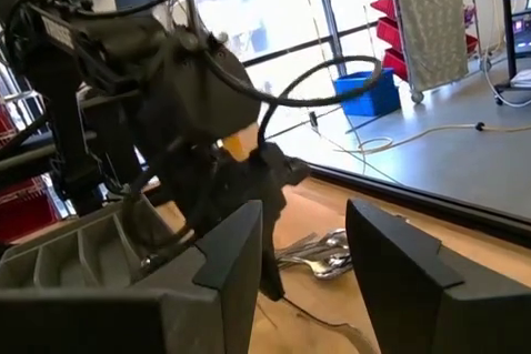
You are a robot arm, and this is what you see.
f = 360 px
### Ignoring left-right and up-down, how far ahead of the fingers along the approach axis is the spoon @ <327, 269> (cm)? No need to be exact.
23 cm

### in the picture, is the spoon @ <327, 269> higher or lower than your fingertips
lower

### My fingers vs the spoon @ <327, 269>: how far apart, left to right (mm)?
right: 46 mm

